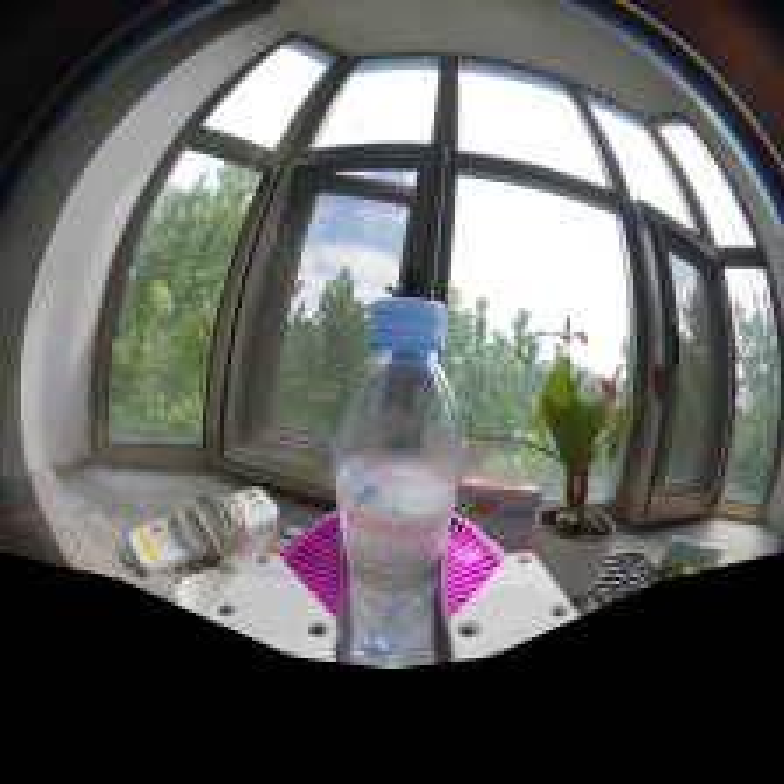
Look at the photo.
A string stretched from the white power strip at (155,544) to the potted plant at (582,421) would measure 69.0 cm.
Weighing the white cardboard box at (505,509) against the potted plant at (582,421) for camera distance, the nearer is the potted plant.
